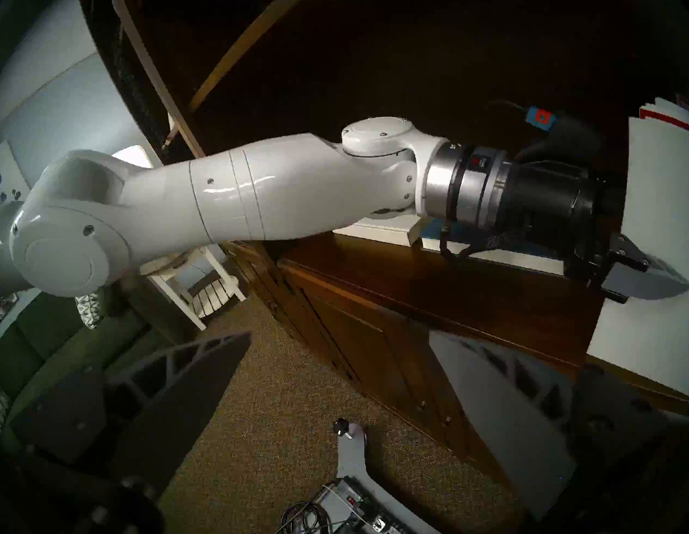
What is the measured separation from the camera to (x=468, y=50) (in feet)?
1.13

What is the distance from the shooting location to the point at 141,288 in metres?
1.65

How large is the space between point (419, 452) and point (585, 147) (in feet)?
3.37

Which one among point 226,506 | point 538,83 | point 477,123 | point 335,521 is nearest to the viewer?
point 538,83

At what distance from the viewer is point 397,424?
0.97 metres

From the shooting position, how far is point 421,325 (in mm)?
371

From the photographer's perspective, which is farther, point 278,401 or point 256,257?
point 278,401

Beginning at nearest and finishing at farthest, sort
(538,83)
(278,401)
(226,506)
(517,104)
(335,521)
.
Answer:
1. (538,83)
2. (517,104)
3. (335,521)
4. (226,506)
5. (278,401)

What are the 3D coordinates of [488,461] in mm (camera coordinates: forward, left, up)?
(573, -357, -482)

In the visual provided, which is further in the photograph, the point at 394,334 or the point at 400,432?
the point at 400,432

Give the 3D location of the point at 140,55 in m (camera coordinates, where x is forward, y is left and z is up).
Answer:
(0.414, 0.419, 0.436)

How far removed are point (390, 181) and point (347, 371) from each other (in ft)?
2.87

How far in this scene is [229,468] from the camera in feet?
3.45

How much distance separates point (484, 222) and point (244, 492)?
4.349ft

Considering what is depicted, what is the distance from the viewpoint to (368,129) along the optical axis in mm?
242

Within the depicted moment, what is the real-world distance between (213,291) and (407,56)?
7.461 ft

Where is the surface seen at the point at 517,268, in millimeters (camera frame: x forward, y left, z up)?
(365, -250, -3)

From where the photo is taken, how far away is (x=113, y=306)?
145.4 cm

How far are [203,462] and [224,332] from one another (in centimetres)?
91.2

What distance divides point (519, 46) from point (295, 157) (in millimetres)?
368

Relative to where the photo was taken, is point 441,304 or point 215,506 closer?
point 441,304

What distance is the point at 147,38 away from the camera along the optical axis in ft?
1.26

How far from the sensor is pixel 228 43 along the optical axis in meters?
0.50
